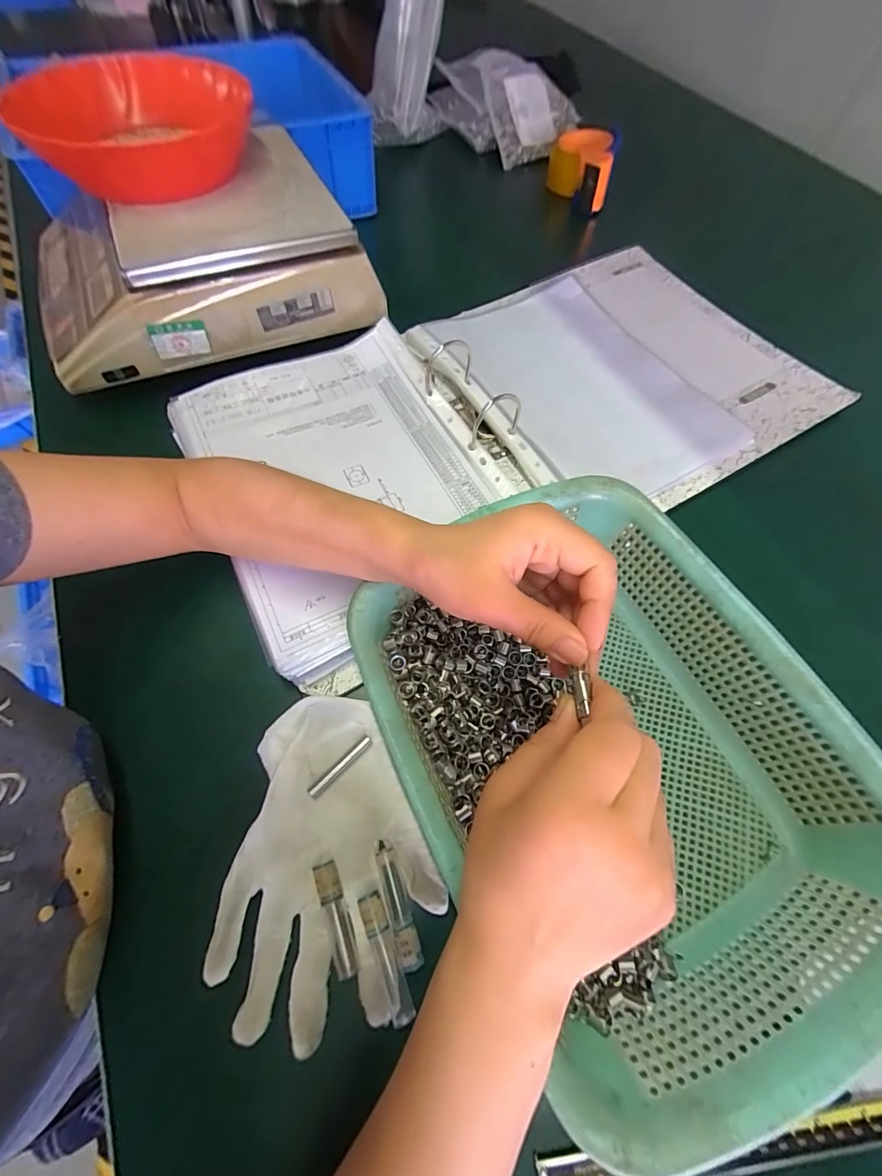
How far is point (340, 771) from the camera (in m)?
0.287
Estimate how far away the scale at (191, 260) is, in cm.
47.1
